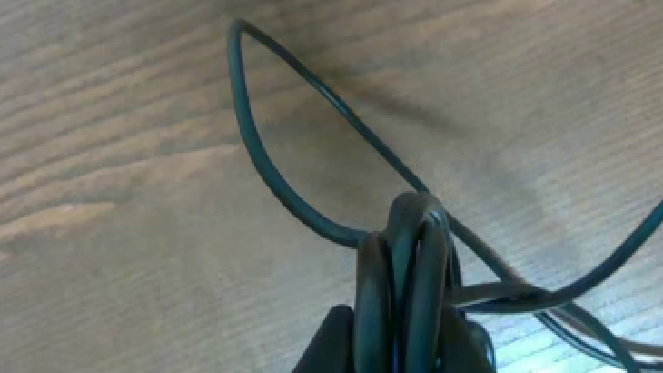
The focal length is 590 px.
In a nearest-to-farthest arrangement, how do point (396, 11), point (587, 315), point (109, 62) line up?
1. point (587, 315)
2. point (396, 11)
3. point (109, 62)

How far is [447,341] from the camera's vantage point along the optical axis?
81 millimetres

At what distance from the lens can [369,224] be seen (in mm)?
295

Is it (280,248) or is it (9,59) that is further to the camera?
(9,59)

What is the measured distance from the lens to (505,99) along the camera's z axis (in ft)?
0.939

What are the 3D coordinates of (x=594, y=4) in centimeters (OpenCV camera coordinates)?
(13.4, -9.2, 28.1)

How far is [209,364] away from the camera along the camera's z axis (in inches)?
11.99

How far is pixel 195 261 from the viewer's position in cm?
30.8

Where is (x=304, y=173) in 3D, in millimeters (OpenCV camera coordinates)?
(-13, -7, 301)

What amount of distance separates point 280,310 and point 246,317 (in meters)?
0.017

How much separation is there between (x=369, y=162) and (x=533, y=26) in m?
0.108

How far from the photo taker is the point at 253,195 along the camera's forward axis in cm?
30.5

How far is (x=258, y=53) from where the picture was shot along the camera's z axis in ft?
1.009

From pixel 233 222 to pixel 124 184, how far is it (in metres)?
0.061

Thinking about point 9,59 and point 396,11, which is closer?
point 396,11

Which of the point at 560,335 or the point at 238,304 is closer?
the point at 560,335

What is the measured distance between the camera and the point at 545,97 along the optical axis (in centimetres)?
28.3

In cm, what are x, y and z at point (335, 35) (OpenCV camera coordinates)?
(0.2, -7.8, 30.1)

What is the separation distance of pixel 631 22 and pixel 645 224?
101 millimetres

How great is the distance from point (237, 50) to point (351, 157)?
83mm

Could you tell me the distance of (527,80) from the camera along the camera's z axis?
285 millimetres

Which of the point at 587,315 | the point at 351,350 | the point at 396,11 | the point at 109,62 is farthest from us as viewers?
the point at 109,62

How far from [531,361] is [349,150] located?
0.134 metres
